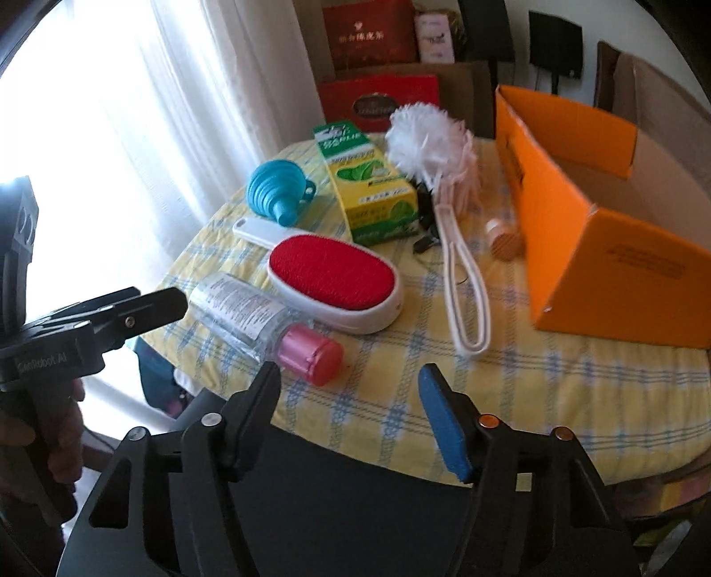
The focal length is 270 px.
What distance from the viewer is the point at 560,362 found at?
122 millimetres

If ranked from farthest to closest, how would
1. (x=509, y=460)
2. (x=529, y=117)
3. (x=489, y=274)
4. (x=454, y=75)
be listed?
1. (x=454, y=75)
2. (x=529, y=117)
3. (x=489, y=274)
4. (x=509, y=460)

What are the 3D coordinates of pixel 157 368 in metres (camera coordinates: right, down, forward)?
(-0.359, 0.138, 0.415)

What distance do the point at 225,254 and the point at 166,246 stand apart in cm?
31.5

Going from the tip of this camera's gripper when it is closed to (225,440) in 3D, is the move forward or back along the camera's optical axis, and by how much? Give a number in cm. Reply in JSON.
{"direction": "back", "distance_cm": 6.5}

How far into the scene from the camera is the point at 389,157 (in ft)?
0.71

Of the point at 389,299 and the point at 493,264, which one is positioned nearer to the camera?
the point at 389,299

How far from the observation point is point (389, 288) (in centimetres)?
15.3

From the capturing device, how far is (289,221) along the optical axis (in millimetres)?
222

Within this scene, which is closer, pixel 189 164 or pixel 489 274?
pixel 489 274

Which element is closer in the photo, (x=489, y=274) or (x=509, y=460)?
(x=509, y=460)

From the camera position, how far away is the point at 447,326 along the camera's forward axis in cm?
15.7

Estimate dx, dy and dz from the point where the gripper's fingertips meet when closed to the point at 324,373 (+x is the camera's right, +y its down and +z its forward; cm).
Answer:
(-1.3, 0.5, 1.0)

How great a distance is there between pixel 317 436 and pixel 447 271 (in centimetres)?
12.3

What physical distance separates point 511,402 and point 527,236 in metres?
0.12

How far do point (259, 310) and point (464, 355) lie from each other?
11.8 cm

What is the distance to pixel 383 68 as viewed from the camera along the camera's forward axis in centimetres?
51.6

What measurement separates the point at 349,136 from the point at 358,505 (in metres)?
0.34

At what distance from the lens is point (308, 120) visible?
20.25 inches

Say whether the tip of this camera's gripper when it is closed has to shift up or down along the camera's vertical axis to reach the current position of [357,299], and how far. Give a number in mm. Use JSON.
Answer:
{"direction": "up", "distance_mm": 34}

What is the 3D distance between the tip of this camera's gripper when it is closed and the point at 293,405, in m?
0.04

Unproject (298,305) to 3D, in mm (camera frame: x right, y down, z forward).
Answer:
(-31, 6, 172)

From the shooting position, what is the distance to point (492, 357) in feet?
0.45

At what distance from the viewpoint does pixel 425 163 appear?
0.604 feet

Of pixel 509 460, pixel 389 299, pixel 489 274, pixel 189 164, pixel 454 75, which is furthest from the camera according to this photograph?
pixel 454 75

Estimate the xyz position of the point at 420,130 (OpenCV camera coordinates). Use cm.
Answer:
(5.9, -13.4, 18.9)

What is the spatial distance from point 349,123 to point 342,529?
1.337 feet
